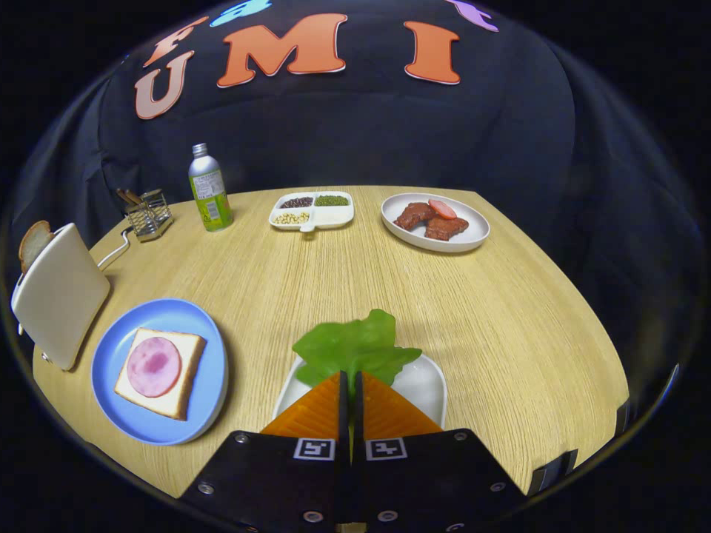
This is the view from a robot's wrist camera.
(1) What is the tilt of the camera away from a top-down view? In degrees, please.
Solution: Approx. 49°
